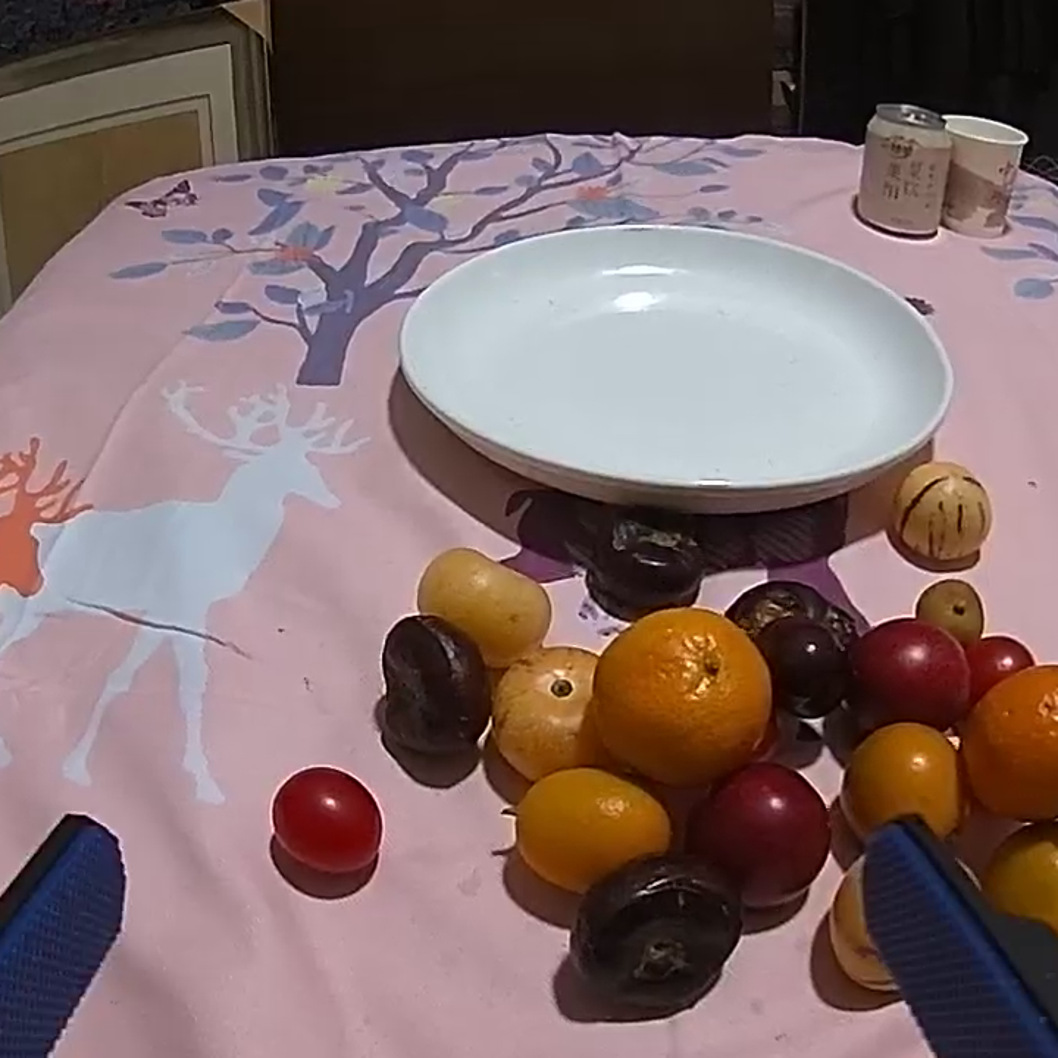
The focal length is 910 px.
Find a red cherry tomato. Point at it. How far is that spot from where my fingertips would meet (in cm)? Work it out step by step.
Where the fingertips would meet: pixel (487, 810), depth ~ 13.1 cm
Red cherry tomato: pixel (326, 816), depth ~ 23.5 cm
Forward = object depth - fingertip depth = 23.5 - 13.1 = 10.4 cm
Right of the fingertips ~ -4.3 cm
Down from the fingertips ~ 3.0 cm
Straight-line distance = sqrt(forward**2 + right**2 + down**2) = sqrt(10.4**2 + (-4.3)**2 + 3.0**2) = 11.6 cm
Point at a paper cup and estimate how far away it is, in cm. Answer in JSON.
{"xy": [988, 153], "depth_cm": 53.8}
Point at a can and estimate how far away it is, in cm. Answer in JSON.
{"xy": [907, 146], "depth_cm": 53.7}
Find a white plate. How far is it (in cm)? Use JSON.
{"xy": [661, 365], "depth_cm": 43.2}
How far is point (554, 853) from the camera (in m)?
0.223
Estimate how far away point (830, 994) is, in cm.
20.6
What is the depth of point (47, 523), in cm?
36.0
